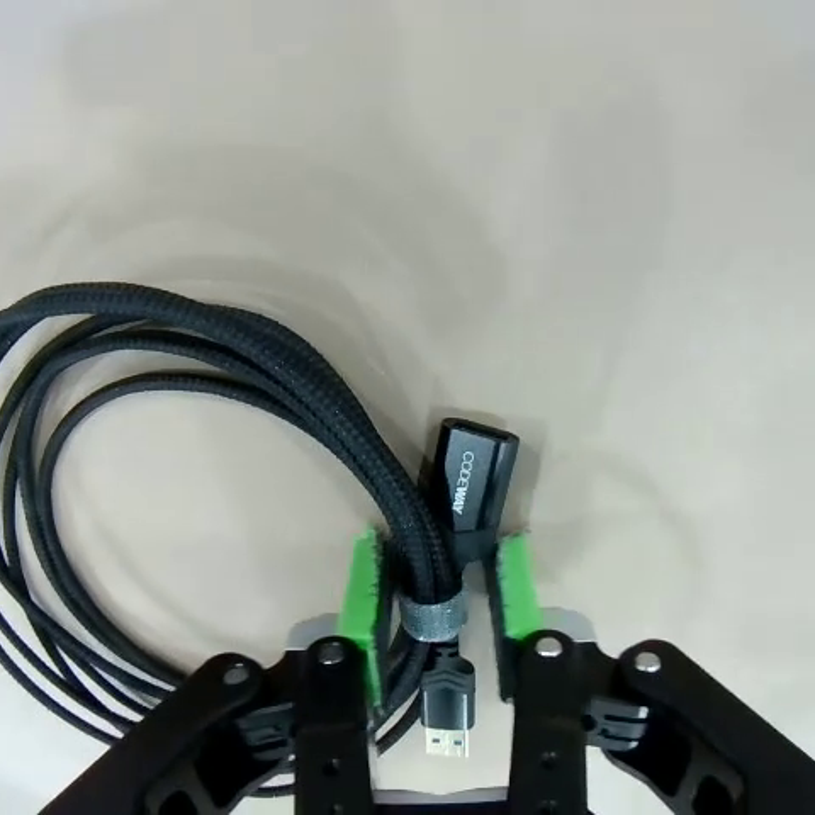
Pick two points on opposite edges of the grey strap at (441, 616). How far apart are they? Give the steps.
Real size ≈ 1.5 cm
Edge pixels: (402, 619), (466, 615)
Apparent size = √((466 - 402)² + (619 - 615)²) = 64 px
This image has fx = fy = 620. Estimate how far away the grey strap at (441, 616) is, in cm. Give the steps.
Depth = focal length · real size / apparent size = 620 · 1.5 / 64 = 14.5 cm
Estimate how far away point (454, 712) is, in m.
0.150
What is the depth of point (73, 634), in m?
0.177
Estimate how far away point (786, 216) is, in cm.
12.0
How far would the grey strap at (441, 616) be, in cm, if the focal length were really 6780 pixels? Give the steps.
Depth = focal length · real size / apparent size = 6780 · 1.5 / 64 = 158.9 cm
